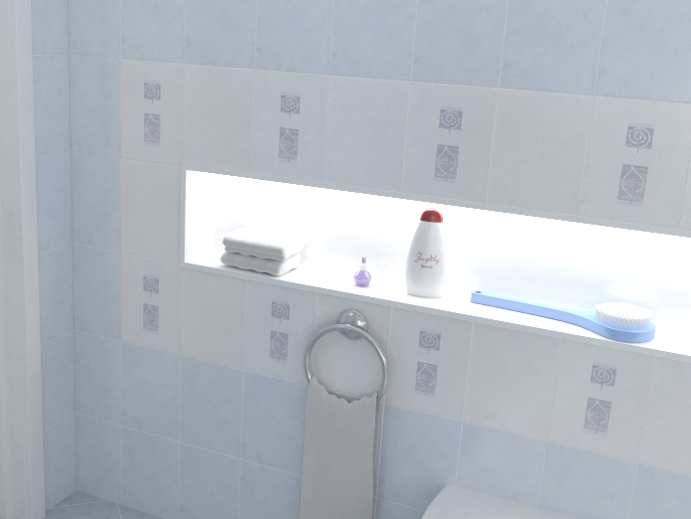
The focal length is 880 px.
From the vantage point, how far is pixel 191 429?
3.11 m

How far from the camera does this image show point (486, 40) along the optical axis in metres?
2.43

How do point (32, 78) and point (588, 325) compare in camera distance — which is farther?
point (32, 78)

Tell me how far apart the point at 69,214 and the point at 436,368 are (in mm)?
1413

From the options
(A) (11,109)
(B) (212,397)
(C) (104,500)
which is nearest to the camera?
(A) (11,109)

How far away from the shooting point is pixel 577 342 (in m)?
2.52

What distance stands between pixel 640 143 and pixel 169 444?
1.90 m

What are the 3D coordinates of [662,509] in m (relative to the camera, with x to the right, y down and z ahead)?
(0.89, 0.70, 2.53)

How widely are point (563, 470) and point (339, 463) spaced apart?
693mm

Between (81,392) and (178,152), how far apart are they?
1038 millimetres

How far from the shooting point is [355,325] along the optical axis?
9.02ft

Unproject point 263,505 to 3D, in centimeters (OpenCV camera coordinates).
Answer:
(-29, 86, 306)

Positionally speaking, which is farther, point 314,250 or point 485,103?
point 314,250

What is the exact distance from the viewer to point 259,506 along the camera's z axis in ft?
10.1

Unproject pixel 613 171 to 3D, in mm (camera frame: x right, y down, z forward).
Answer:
(709, -234, 2382)

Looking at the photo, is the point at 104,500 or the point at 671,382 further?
the point at 104,500

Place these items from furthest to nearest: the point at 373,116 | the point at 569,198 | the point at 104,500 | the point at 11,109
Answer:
the point at 104,500 → the point at 11,109 → the point at 373,116 → the point at 569,198

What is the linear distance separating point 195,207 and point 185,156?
0.61 feet

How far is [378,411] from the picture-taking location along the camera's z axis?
9.15ft

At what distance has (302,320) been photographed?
2.84 meters

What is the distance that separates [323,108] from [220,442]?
1233mm

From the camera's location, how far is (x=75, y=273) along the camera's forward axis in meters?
3.16

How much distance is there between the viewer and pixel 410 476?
2815 mm
